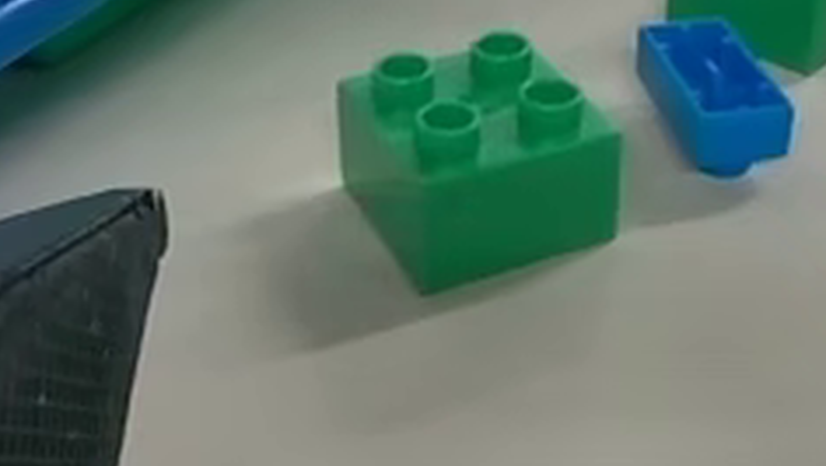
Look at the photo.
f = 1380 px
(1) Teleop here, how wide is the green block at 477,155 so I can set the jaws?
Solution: about 4.1 centimeters
